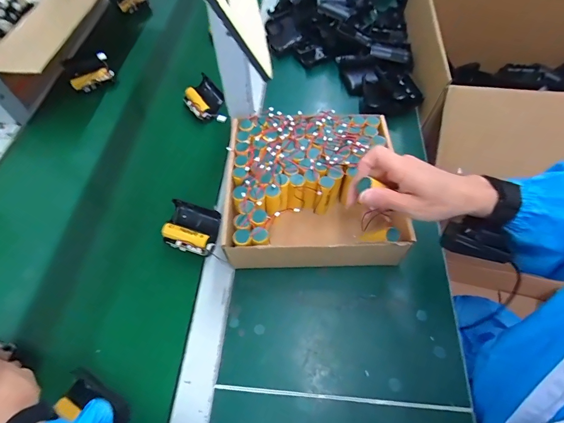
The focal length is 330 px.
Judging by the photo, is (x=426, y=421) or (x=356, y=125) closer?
(x=426, y=421)

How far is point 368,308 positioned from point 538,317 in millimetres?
179

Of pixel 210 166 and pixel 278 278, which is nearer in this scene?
pixel 278 278

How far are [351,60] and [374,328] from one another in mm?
514

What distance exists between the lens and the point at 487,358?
1.226 ft

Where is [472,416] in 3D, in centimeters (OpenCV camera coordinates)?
(21.3, 22.9, 37.2)

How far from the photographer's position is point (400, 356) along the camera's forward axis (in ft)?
1.337

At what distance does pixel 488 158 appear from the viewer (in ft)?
2.077

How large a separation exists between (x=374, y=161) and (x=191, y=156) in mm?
404

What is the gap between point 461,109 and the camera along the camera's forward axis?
0.550 meters

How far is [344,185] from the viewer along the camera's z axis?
0.489 metres

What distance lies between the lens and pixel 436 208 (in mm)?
344

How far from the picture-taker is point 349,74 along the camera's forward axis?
2.177ft

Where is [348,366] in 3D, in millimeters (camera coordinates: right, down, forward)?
(81, 189, 404)

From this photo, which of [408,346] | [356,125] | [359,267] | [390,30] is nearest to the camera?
[408,346]

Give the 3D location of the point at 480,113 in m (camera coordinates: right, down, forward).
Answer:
(0.330, -0.163, 0.554)

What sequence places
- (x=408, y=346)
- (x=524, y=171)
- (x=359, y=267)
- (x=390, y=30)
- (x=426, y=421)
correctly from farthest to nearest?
(x=390, y=30) > (x=524, y=171) > (x=359, y=267) > (x=408, y=346) > (x=426, y=421)

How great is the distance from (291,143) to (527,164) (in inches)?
18.10

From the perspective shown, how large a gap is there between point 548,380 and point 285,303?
277 mm

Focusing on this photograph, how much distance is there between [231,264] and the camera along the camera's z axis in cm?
46.3

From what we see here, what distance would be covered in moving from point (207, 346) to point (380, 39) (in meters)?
0.684

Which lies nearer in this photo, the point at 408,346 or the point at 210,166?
the point at 408,346

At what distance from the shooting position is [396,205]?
34.8 cm
